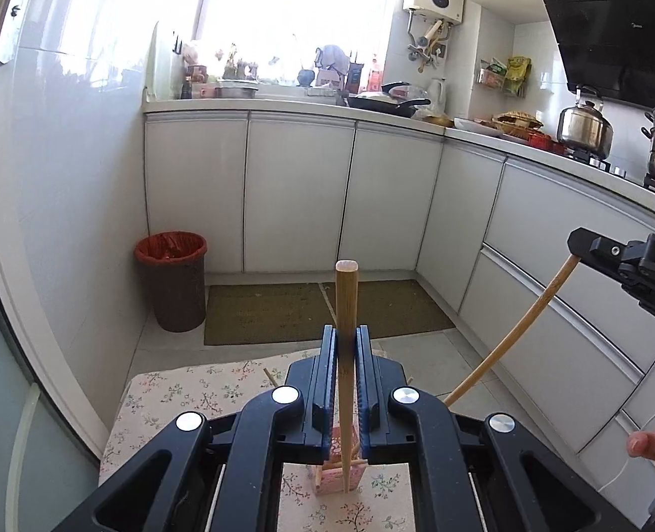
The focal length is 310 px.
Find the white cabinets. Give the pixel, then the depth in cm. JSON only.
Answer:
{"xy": [298, 193], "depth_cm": 116.6}

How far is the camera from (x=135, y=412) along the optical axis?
0.442 meters

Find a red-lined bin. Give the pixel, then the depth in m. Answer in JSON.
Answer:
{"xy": [173, 280], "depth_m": 0.911}

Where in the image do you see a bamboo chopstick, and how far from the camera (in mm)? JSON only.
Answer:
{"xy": [347, 303], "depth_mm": 105}

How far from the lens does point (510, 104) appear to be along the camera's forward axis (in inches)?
52.35

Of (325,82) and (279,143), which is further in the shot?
(325,82)

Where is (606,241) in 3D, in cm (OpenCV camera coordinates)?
(16.0, -1.4, 12.4)

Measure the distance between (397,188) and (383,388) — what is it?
49.09 inches

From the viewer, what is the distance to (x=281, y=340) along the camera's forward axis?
1063 millimetres

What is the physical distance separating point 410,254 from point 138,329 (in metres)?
1.210

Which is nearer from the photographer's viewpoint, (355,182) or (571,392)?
(571,392)

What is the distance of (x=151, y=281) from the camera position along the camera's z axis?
0.909 metres

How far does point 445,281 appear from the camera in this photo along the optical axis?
4.057 feet

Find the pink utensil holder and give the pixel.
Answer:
(338, 477)

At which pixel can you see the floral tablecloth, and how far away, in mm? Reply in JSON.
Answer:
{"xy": [187, 397], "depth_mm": 500}

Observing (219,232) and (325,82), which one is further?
(325,82)

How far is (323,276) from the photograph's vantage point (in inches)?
55.00

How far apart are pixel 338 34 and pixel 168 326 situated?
1.706 m

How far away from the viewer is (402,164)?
1.196m

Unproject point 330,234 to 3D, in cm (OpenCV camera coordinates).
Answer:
(1.2, -13.0, 128.7)

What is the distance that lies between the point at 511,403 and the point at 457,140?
1017mm

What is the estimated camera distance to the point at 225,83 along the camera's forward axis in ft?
4.143
